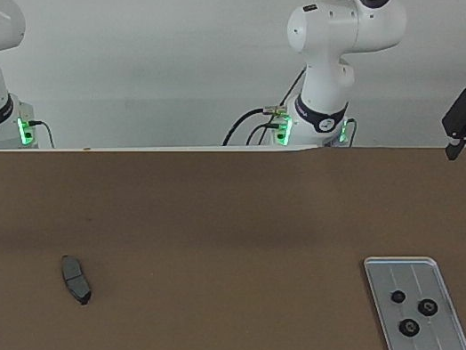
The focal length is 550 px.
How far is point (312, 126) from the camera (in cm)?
133.0
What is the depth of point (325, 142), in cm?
136.2
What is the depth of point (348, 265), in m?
1.065
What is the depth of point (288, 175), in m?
1.211
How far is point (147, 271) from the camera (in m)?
1.055
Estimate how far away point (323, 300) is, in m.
1.023
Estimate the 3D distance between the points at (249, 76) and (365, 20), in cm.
75.7
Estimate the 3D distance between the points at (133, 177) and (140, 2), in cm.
71.0
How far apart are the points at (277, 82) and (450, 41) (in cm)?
56.0
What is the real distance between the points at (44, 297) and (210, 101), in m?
1.178
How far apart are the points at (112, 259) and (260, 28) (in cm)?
103.0
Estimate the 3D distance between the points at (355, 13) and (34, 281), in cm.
83.8
